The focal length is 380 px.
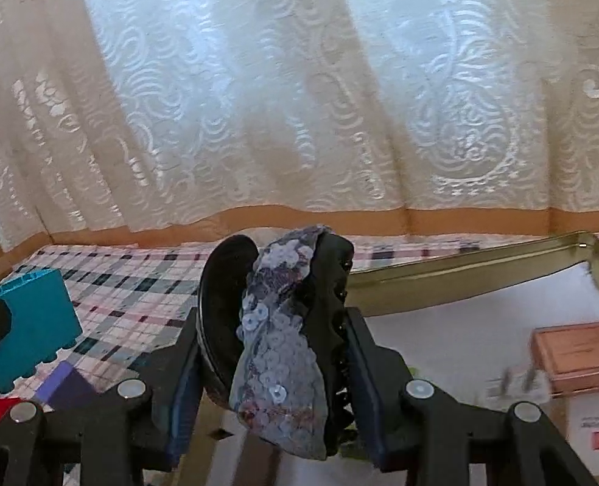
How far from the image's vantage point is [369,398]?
0.079 m

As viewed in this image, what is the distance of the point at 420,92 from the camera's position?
28.6 centimetres

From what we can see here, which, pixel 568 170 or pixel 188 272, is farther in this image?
pixel 188 272

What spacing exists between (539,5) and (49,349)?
40.6cm

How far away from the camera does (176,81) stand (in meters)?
0.356

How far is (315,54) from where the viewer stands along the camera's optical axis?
11.10 inches

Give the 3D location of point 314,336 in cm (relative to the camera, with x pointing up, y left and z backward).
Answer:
(-2.4, -0.4, -9.3)

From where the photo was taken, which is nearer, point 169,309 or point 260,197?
point 169,309

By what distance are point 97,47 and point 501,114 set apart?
0.410 metres

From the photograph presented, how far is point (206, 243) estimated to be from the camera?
1.474 feet

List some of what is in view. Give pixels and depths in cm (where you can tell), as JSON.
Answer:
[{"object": "sequined hair clip", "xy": [283, 343], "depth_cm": 9.1}, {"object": "copper box", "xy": [594, 353]}, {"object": "teal brick", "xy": [37, 328], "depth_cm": 14.3}, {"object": "purple brick", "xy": [67, 389], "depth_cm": 22.6}]

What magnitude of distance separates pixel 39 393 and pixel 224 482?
15.8 cm

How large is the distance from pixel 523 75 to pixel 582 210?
14.8 cm

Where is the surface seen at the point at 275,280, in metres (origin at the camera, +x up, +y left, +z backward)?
(-0.010, 0.006, -0.100)

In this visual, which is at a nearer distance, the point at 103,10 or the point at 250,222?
the point at 103,10

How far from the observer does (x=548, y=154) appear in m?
0.276

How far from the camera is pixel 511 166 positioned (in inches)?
11.52

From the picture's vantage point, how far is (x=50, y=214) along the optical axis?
533 millimetres
